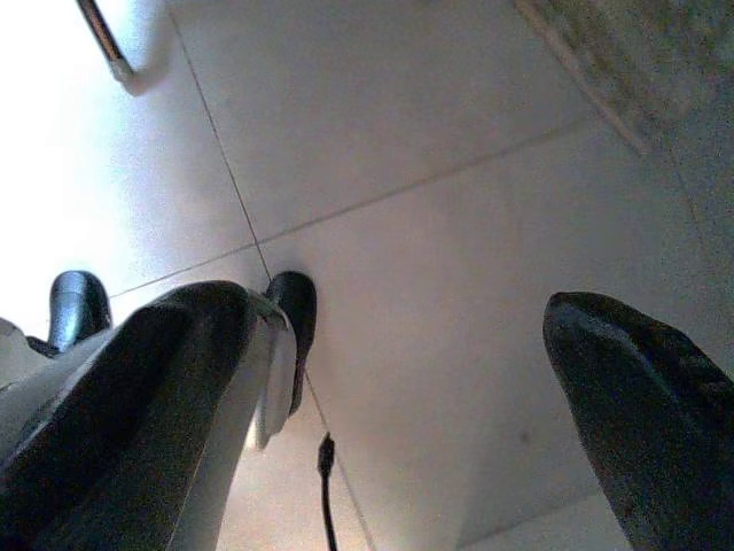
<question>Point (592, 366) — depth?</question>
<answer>0.082 m</answer>
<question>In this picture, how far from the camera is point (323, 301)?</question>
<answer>0.617 m</answer>
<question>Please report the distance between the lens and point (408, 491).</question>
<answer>0.634 m</answer>
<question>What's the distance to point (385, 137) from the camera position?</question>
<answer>0.608 m</answer>
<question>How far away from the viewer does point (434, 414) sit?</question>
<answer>0.629 m</answer>
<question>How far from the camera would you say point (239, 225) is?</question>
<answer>0.606 m</answer>
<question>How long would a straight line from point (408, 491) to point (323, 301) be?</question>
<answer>0.286 m</answer>
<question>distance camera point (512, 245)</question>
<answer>0.621 m</answer>
